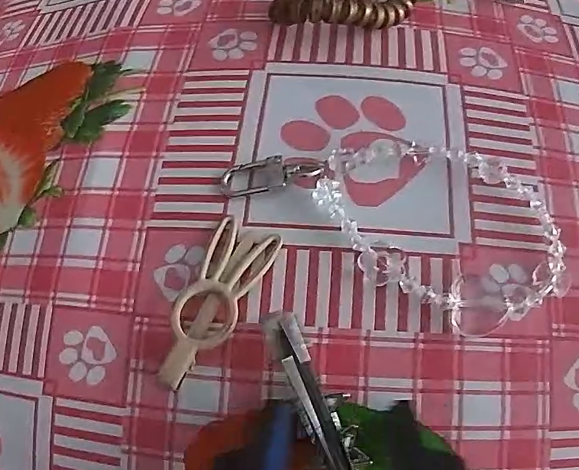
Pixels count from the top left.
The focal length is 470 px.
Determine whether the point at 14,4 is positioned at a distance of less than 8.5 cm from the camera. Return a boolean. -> false
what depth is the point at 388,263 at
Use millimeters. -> around 137 mm
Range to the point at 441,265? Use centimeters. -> around 14 cm
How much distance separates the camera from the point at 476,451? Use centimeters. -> around 11 cm
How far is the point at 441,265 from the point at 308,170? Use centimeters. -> around 5 cm
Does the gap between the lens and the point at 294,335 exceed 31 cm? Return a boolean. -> false
